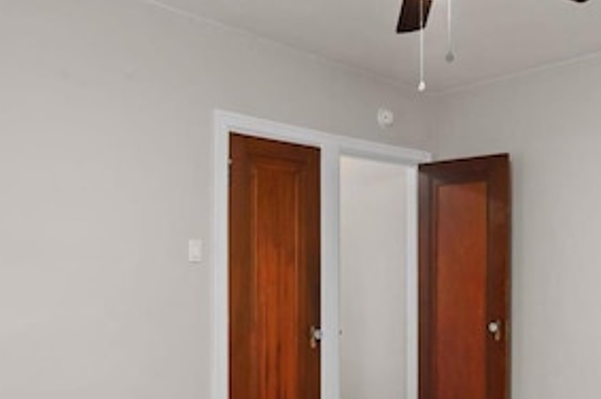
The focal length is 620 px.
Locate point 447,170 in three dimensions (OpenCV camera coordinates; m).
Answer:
(1.11, -0.21, 4.54)

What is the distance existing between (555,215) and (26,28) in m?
3.16

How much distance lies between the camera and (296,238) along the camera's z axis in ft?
13.1

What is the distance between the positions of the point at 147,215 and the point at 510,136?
252 centimetres

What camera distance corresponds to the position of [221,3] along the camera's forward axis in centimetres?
350

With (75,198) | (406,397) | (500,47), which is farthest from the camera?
(406,397)

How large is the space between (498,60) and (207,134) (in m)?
1.94

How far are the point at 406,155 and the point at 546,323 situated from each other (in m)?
1.64

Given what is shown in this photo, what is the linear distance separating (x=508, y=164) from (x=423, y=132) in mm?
893

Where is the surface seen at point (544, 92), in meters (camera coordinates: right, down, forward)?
(1.71, -0.75, 4.15)

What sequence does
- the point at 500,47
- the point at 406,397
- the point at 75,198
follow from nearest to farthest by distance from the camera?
1. the point at 75,198
2. the point at 500,47
3. the point at 406,397

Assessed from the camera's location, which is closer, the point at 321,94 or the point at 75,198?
the point at 75,198

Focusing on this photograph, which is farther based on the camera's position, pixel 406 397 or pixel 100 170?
pixel 406 397

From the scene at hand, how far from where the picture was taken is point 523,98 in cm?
429

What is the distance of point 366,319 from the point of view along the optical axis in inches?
214

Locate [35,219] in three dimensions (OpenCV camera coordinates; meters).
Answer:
(-1.16, 0.11, 3.13)

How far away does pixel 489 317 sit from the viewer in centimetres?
411

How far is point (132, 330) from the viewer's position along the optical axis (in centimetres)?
334

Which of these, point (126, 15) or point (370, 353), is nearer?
point (126, 15)

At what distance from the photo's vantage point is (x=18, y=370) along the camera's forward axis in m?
3.00

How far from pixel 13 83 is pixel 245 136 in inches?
46.2

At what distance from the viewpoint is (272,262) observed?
12.7 ft

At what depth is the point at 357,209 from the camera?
558cm
